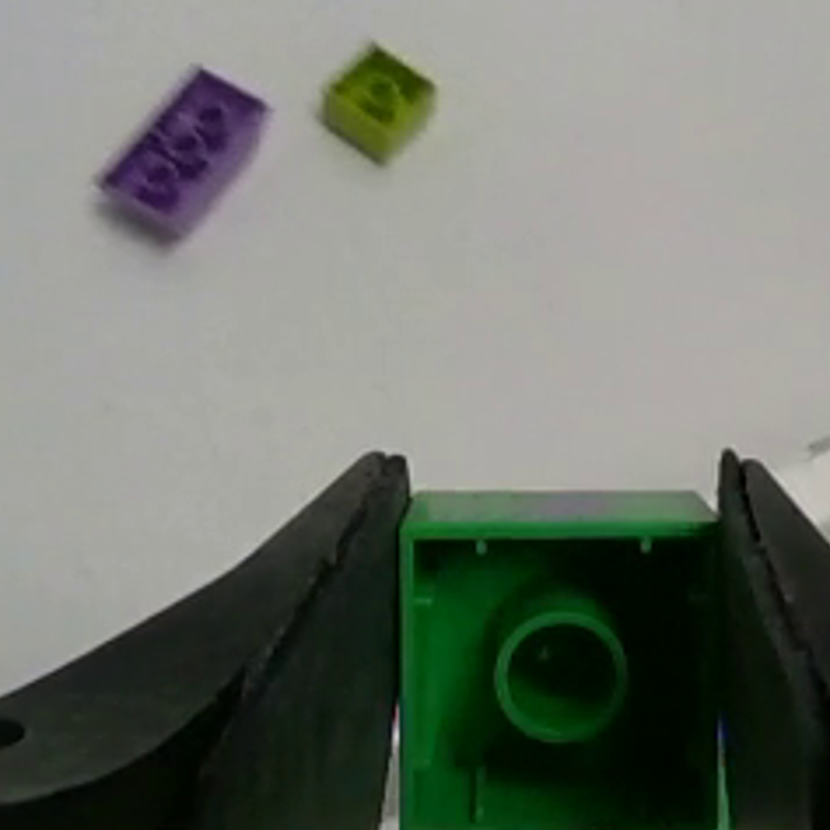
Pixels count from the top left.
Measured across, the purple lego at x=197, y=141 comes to 3.6cm.
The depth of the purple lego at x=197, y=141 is 50.0cm.
